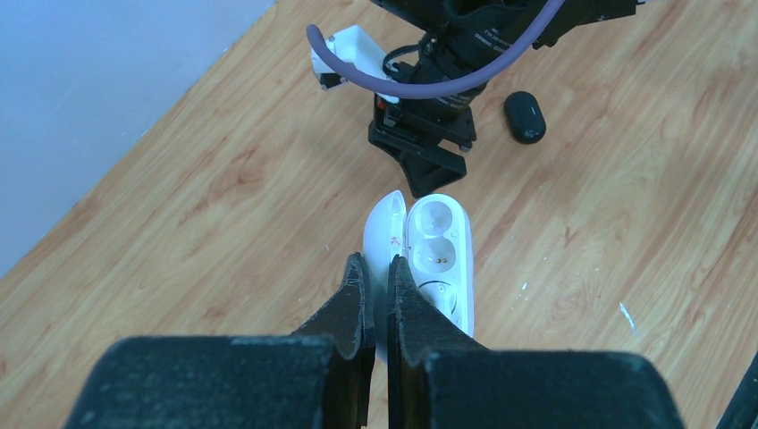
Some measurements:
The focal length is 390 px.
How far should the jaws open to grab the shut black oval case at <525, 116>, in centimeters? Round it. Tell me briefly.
Just about 4cm.
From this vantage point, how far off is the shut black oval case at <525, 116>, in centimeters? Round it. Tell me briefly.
Roughly 44cm.
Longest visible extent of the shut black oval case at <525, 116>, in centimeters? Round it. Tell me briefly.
Around 6cm long.
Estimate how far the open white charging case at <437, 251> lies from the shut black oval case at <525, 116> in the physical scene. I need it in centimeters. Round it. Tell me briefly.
Just about 36cm.
